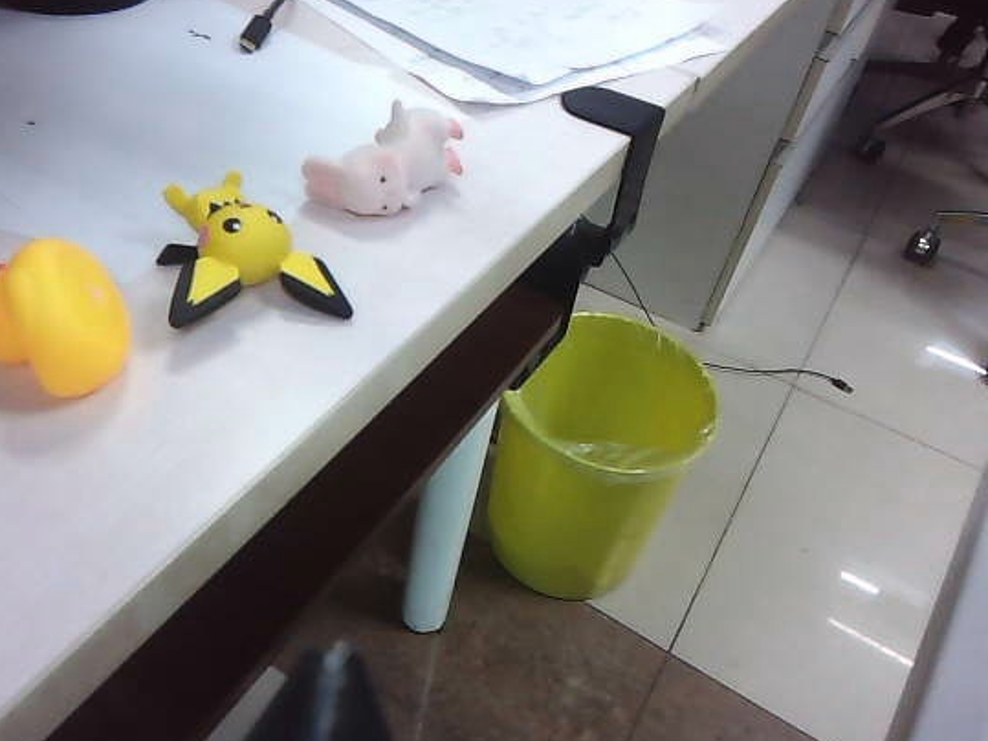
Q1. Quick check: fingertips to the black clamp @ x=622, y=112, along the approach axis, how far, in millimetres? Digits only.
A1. 387

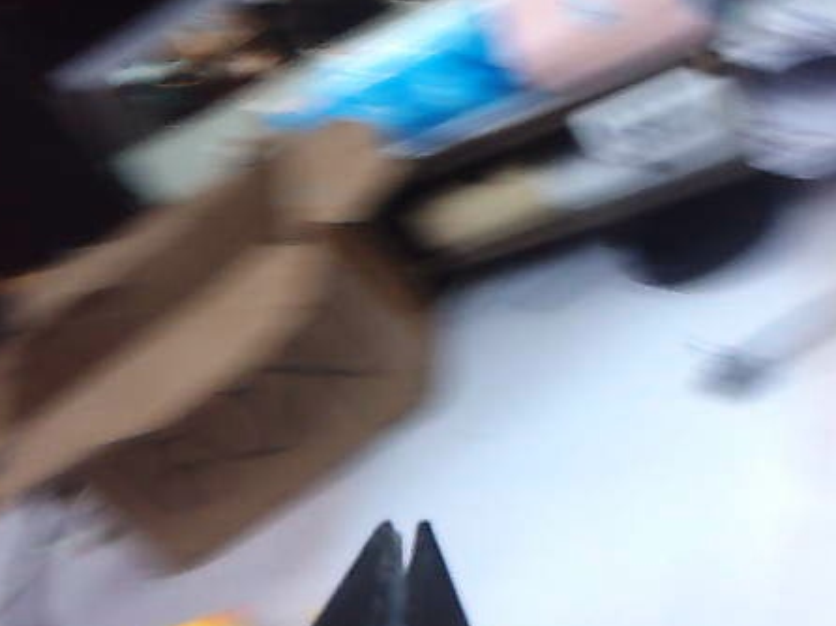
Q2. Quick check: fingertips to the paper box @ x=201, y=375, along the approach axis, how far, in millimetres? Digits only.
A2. 215

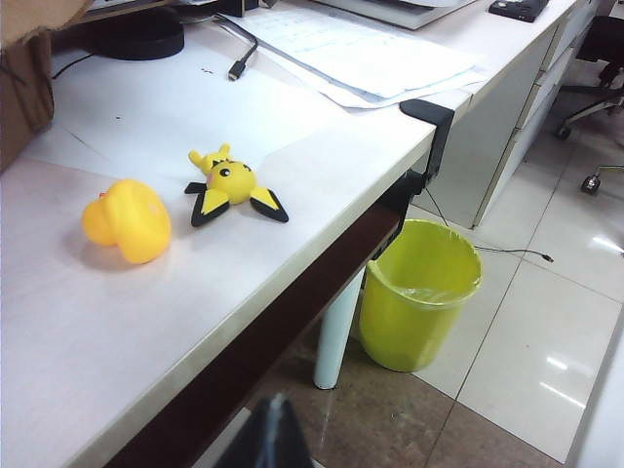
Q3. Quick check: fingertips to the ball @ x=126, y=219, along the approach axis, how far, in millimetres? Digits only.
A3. 147

